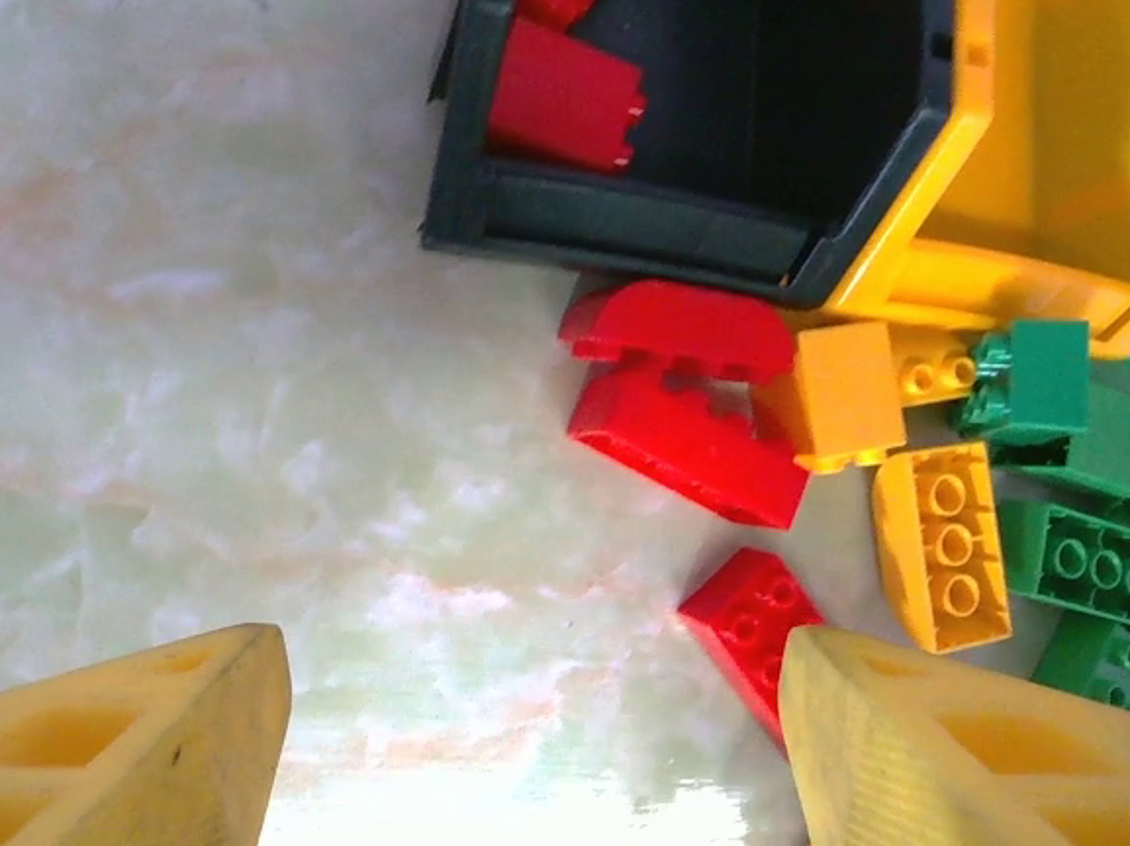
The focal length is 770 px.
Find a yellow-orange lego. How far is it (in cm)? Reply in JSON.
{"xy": [941, 553], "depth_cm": 24.4}
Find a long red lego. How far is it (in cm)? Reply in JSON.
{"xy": [741, 615], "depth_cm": 22.1}
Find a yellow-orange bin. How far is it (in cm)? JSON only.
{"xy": [1023, 218], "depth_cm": 28.8}
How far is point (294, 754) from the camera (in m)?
0.207
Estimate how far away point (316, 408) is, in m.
0.217
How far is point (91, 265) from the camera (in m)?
0.205
